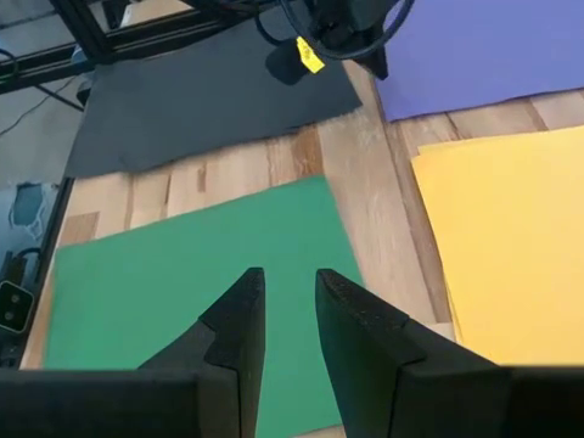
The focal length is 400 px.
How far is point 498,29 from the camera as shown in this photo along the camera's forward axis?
501mm

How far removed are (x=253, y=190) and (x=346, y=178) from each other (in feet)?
0.33

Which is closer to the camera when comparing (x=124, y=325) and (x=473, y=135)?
(x=124, y=325)

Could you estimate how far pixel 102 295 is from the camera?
0.39 meters

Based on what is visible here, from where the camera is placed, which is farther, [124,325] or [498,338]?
[124,325]

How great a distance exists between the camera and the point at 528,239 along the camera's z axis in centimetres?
35.0

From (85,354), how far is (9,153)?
1788 mm

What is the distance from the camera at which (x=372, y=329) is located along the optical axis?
7.3 cm

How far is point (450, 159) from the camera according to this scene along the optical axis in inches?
16.06

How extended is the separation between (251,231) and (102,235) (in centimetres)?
17.6

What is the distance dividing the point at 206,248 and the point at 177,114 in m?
0.22

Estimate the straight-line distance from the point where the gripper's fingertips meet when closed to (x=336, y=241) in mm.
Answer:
272

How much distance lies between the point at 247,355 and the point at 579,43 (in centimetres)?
55.6

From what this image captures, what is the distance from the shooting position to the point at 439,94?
1.503 ft

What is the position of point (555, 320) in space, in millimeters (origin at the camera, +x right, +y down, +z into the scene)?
(196, 76, 311)

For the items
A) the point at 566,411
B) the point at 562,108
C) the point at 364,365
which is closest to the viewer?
the point at 566,411

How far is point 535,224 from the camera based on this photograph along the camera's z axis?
35.5cm

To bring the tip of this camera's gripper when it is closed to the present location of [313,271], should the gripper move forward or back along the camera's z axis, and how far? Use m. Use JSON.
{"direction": "forward", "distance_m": 0.257}

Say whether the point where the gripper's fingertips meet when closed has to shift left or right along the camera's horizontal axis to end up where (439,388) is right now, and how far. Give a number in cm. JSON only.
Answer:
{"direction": "right", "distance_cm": 1.8}

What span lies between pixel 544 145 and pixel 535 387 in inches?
16.93

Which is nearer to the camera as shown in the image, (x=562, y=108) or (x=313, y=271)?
(x=313, y=271)

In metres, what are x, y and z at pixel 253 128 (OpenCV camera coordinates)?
(-0.047, -0.110, 0.481)

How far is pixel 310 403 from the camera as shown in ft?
1.00

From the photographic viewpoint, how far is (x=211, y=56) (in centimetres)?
58.1

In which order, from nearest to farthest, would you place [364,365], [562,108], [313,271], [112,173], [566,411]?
1. [566,411]
2. [364,365]
3. [313,271]
4. [562,108]
5. [112,173]

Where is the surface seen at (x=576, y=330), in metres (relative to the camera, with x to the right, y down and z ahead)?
(0.207, 0.081, 0.305)

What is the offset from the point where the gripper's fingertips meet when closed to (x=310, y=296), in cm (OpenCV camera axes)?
(1.5, 4.9, 24.4)
